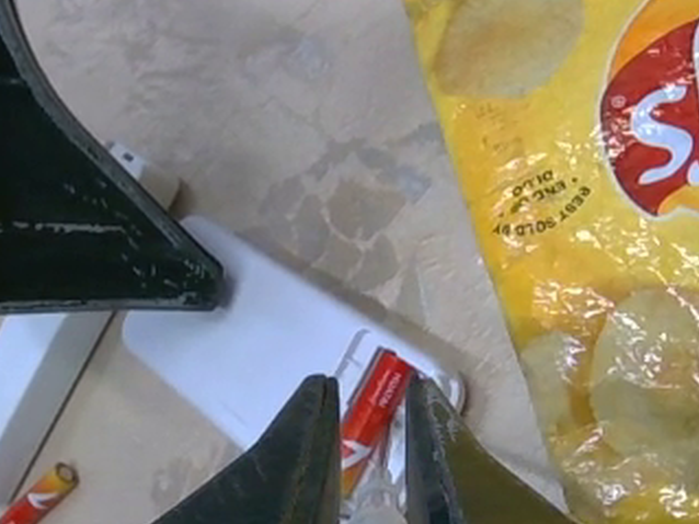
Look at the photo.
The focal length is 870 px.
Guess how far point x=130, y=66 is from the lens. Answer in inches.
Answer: It's roughly 15.2 inches from the lens.
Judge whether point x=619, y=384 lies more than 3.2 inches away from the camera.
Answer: Yes
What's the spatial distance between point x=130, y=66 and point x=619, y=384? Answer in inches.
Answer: 10.8 inches or so.
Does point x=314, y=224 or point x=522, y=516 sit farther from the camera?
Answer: Point x=314, y=224 is more distant.
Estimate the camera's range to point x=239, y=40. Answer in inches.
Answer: 13.6 inches.
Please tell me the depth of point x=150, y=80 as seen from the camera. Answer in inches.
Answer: About 14.7 inches from the camera.
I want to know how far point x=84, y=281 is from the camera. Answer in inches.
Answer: 9.9 inches from the camera.
